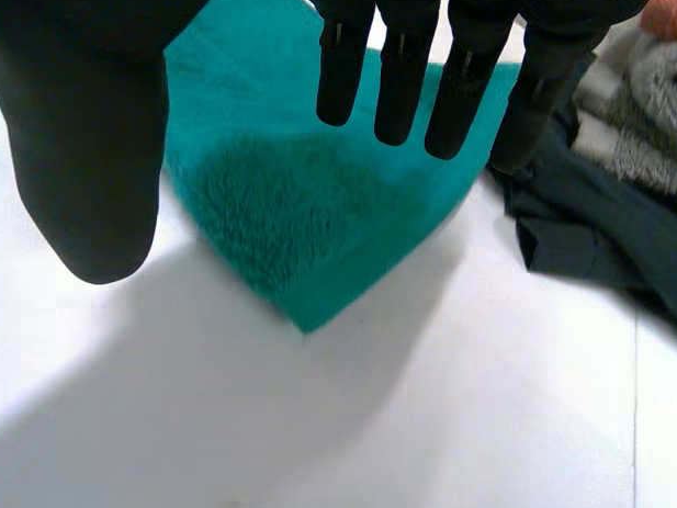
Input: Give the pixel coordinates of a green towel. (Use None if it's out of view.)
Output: (304, 223)
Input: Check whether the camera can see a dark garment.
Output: Yes.
